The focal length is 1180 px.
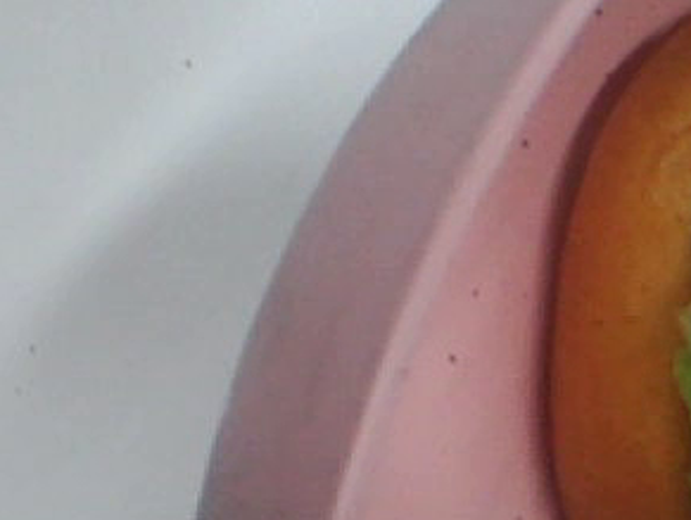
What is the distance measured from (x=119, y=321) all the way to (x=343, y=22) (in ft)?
0.362

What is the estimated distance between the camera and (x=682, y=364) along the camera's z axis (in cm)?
13.8

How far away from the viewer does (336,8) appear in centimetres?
34.1

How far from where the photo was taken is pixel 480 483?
0.483ft

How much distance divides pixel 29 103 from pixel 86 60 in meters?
0.019

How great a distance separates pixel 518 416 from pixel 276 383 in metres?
0.064

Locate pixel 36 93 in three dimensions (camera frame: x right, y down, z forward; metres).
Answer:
(-0.073, -0.039, 0.279)

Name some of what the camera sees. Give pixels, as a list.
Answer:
- pink plate [414, 402]

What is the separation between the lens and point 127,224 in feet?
0.969

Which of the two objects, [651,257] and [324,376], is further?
[651,257]

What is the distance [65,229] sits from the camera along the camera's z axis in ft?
0.931

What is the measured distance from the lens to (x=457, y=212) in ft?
0.287

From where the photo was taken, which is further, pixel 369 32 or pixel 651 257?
pixel 369 32

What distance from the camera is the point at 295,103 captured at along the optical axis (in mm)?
331

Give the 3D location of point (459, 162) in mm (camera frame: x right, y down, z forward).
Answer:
(8, -7, 89)

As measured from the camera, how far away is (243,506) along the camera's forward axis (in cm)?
9.3

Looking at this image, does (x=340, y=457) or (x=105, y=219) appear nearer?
(x=340, y=457)
